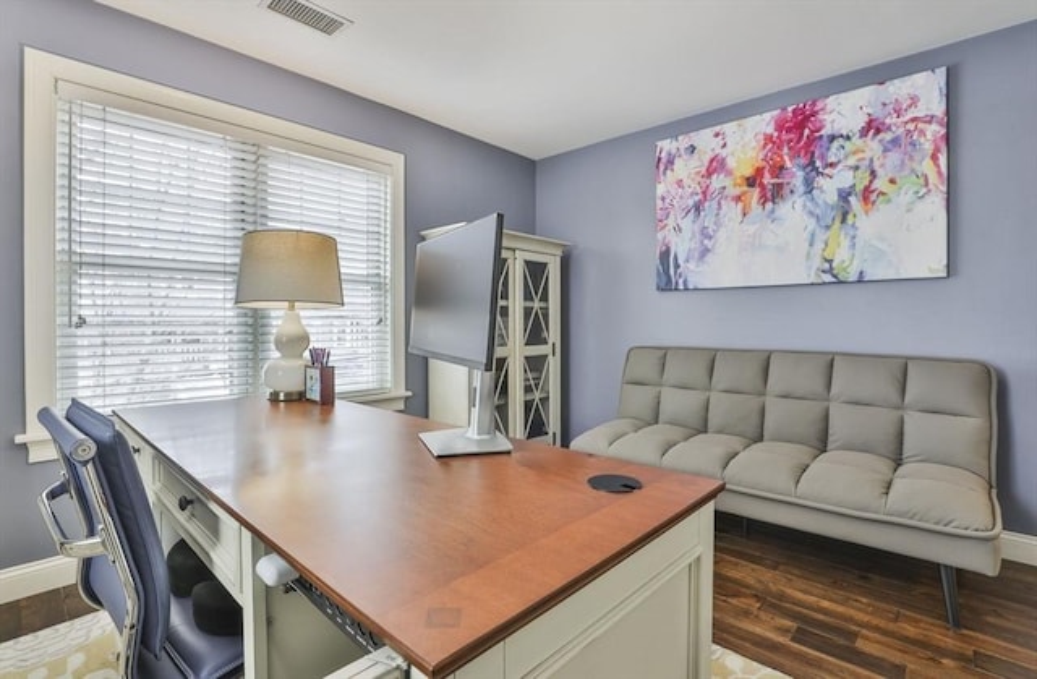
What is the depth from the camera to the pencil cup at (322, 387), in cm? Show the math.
Opposite edges: (321, 365), (321, 404)
Actual size across the view ≈ 15.0 cm
Apparent size = 404 − 365 = 39 px
Focal length ≈ 510 px
Distance from the camera = focal length × actual size / apparent size = 510 × 15.0 / 39 = 196.2 cm
